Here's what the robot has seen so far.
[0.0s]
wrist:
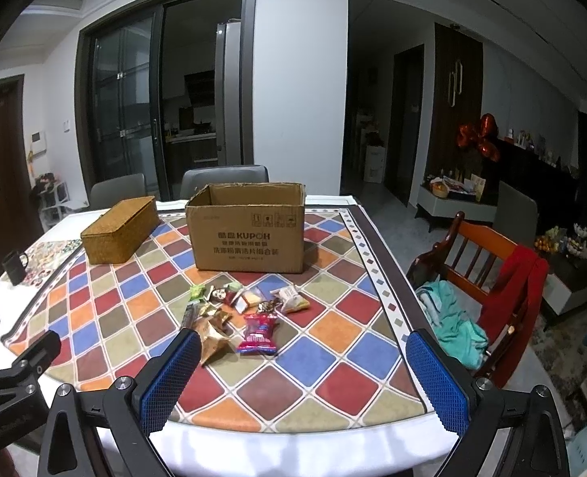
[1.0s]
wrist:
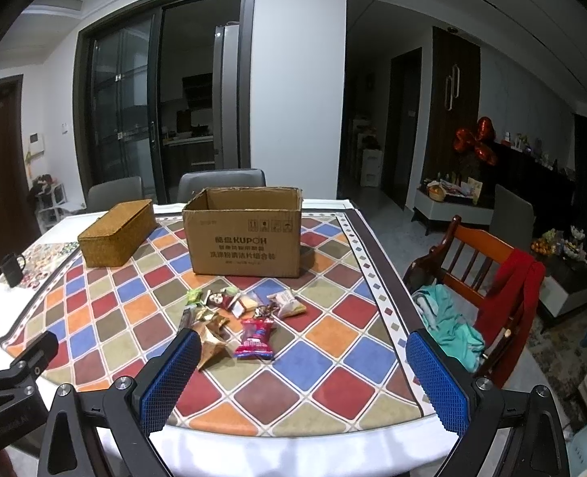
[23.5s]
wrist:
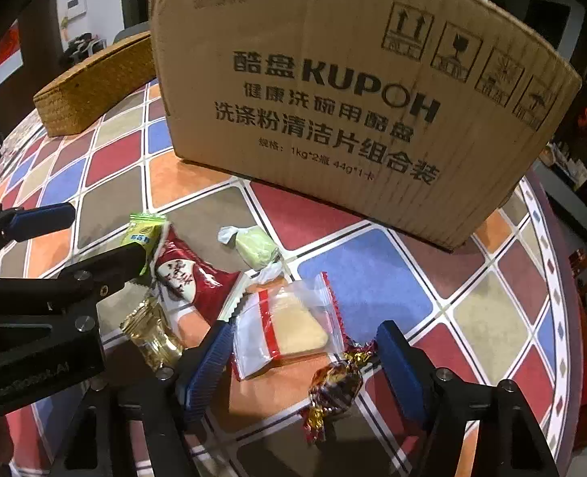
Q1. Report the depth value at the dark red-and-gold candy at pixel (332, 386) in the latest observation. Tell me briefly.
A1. Roughly 0.094 m.

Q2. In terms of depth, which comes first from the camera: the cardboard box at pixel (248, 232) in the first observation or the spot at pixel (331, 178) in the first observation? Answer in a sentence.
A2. That's the cardboard box at pixel (248, 232) in the first observation.

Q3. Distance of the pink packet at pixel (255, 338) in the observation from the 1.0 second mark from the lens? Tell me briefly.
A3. 0.342 m.

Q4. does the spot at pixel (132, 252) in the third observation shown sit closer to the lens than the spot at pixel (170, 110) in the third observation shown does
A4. yep

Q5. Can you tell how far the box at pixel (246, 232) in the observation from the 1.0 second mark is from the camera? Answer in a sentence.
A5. It's about 0.464 m away.

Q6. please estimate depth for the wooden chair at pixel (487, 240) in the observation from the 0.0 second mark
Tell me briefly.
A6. Maybe 0.580 m.

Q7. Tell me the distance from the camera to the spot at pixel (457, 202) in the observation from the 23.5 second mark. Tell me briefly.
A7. Looks like 0.120 m.

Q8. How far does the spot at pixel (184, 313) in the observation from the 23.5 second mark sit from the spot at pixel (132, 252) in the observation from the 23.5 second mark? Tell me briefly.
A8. Estimated: 0.044 m.

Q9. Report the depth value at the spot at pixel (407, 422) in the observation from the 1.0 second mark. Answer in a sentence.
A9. I'd estimate 0.232 m.

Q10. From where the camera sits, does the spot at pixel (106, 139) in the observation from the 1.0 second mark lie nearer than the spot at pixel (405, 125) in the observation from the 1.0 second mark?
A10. yep

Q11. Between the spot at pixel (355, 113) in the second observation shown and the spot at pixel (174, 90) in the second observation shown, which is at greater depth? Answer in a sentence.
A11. My answer is the spot at pixel (355, 113) in the second observation shown.

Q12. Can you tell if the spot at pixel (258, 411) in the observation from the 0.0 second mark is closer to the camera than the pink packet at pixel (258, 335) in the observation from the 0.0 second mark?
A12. yep

